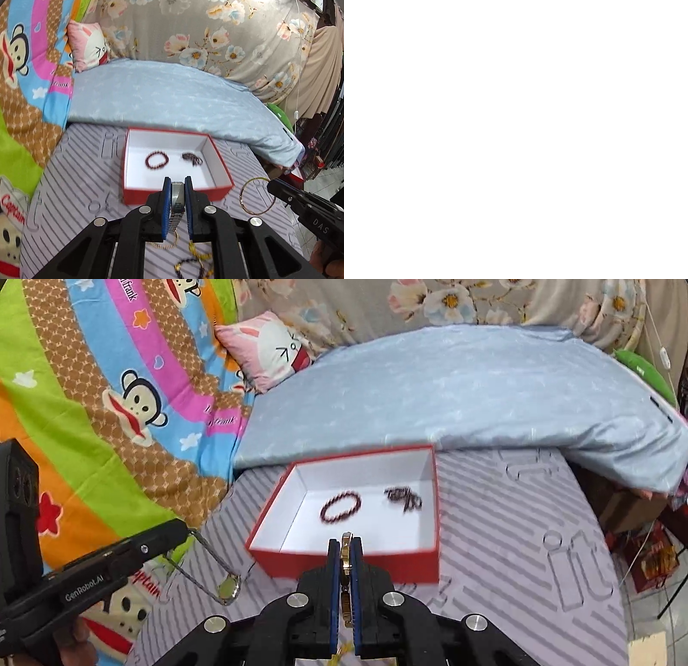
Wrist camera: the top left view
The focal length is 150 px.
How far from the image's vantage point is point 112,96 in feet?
1.742

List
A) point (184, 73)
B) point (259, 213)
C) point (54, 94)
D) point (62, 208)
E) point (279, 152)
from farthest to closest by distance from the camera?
1. point (184, 73)
2. point (279, 152)
3. point (54, 94)
4. point (259, 213)
5. point (62, 208)

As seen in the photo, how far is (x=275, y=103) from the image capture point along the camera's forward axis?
43.88 inches

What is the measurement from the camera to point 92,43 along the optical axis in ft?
2.232

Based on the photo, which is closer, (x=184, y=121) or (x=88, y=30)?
(x=184, y=121)

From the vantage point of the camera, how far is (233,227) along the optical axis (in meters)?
0.057

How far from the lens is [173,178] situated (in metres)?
0.353

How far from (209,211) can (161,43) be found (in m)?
1.164

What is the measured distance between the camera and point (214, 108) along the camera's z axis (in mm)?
678

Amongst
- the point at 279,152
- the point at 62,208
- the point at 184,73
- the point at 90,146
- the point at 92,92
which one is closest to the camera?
the point at 62,208

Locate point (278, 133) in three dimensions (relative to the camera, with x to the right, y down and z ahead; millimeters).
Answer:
(599, -37, 692)

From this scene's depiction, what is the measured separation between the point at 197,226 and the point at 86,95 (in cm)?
59.5

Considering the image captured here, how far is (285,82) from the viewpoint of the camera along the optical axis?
0.948 m

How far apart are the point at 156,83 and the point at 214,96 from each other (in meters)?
0.340

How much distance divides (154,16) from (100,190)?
1088 millimetres

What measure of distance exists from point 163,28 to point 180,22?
0.131 meters

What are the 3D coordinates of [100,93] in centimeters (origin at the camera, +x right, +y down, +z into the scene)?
(-29.2, -18.9, 53.5)

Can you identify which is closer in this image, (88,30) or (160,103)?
(160,103)

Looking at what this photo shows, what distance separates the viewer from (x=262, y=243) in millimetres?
43

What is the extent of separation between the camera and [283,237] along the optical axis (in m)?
0.246

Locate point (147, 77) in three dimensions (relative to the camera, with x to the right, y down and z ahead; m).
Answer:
(-0.139, -0.353, 0.794)

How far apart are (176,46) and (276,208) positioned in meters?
1.151
